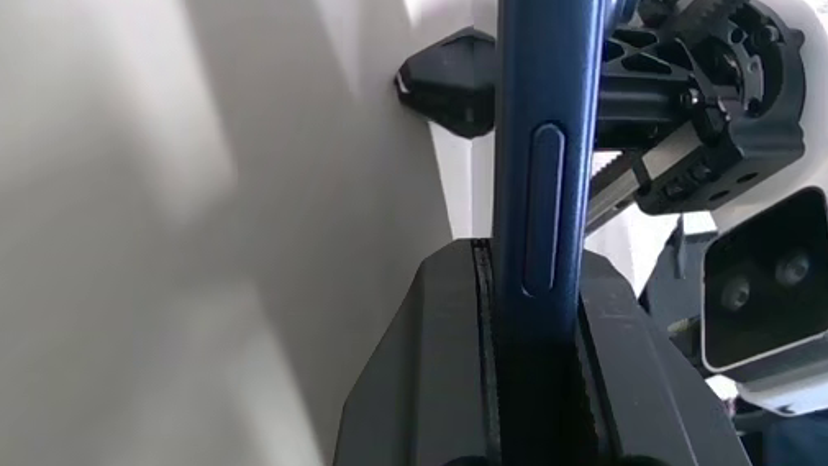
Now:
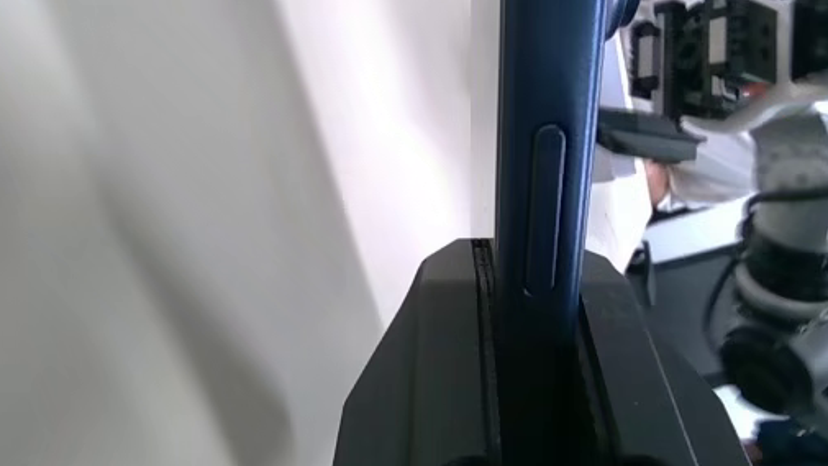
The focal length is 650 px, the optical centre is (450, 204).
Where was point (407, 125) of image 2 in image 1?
out of view
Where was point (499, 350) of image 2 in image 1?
on the gripper
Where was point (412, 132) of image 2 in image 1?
out of view
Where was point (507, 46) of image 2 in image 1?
on the gripper
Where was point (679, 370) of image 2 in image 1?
on the gripper
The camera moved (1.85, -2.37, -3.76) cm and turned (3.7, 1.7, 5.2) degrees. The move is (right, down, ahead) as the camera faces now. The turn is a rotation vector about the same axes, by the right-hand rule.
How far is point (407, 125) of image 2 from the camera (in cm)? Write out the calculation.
Same point in image 1: out of view, so can't triangulate
Depth by eye ≈ 21.8 cm
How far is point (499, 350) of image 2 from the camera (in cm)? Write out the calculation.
Same point in image 1: it moves with the camera, so can't triangulate
Depth by eye ≈ 7.0 cm
